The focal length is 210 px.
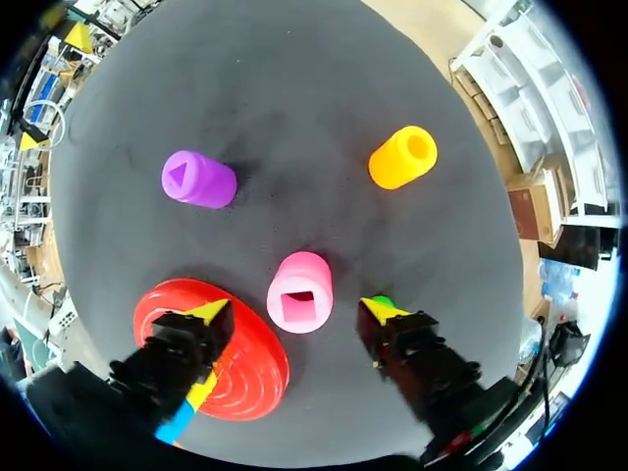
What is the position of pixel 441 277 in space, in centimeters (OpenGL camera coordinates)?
(11.4, -3.9, -14.0)

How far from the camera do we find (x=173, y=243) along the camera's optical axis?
0.159 meters

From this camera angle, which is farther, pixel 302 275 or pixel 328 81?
pixel 328 81

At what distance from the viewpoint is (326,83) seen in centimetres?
13.8

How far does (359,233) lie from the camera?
0.145m

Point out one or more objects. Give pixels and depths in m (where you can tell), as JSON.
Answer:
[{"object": "green cylinder", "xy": [383, 301]}, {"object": "pink cylinder", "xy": [300, 290]}, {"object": "purple cylinder", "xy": [199, 180], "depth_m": 0.107}]

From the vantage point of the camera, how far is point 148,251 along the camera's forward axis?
163mm

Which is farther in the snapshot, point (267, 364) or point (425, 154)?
point (267, 364)

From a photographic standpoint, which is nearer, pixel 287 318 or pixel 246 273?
pixel 287 318

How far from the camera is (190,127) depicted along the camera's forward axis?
0.494ft

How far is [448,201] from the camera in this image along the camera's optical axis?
0.136m

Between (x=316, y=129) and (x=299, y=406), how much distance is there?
266 millimetres

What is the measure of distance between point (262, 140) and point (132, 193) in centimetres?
15.0

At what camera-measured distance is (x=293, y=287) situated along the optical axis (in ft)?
0.329

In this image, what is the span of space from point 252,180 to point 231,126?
0.052 m

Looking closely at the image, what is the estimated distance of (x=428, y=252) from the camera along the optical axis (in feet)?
0.461

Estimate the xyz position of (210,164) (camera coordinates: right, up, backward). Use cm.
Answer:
(-5.7, 4.1, -11.6)

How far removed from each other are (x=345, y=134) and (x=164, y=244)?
0.181m
